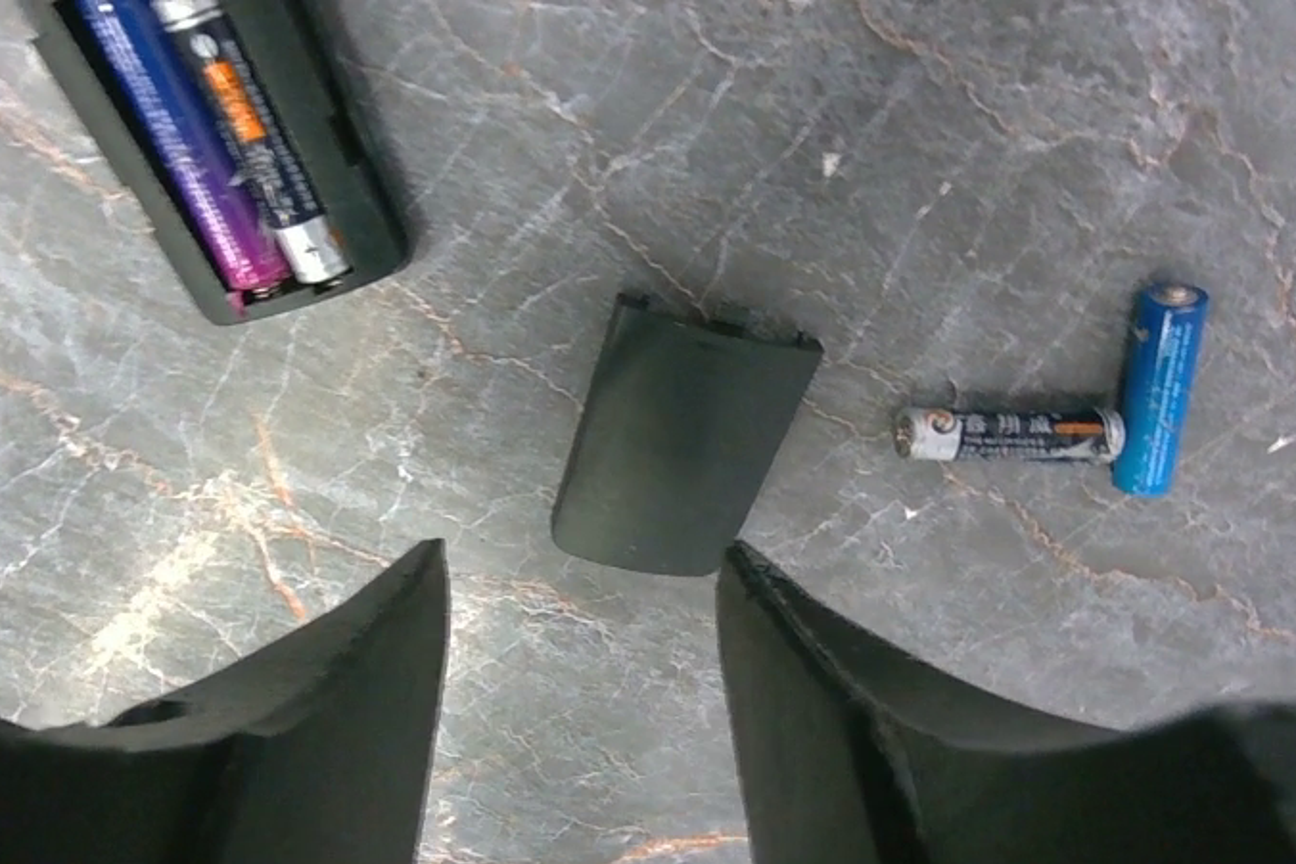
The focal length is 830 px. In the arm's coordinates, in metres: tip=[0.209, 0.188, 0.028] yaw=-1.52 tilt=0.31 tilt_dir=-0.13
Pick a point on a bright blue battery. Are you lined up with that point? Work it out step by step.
Bright blue battery: pixel (1174, 305)
Going straight down, the gripper lands at: (578, 495)
Error right in the image ≈ 0.103 m
Error up in the image ≈ 0.041 m
Image right, in the arm's axes = (cos(yaw), sin(yaw)) = (cos(-1.52), sin(-1.52)) = (0.051, -0.999)
Image up, in the arm's axes = (-sin(yaw), cos(yaw)) = (0.999, 0.051)
Move = error right × image right + error up × image up = 0.103 × (0.051, -0.999) + 0.041 × (0.999, 0.051) = (0.046, -0.101) m
Goal = tip + move = (0.209, 0.188) + (0.046, -0.101) = (0.255, 0.087) m
Distance to move = √(0.046² + (-0.101)²) = 0.111 m
Lined up (within 0.02 m)? 0.111 ≥ 0.02, so no
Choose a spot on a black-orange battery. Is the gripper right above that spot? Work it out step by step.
Black-orange battery: pixel (944, 435)
Going straight down, the gripper lands at: (578, 495)
Error right in the image ≈ 0.068 m
Error up in the image ≈ 0.016 m
Image right, in the arm's axes = (cos(yaw), sin(yaw)) = (cos(-1.52), sin(-1.52)) = (0.051, -0.999)
Image up, in the arm's axes = (-sin(yaw), cos(yaw)) = (0.999, 0.051)
Move = error right × image right + error up × image up = 0.068 × (0.051, -0.999) + 0.016 × (0.999, 0.051) = (0.019, -0.067) m
Goal = tip + move = (0.209, 0.188) + (0.019, -0.067) = (0.228, 0.121) m
Distance to move = √(0.019² + (-0.067)²) = 0.070 m
Lined up (within 0.02 m)? 0.070 ≥ 0.02, so no
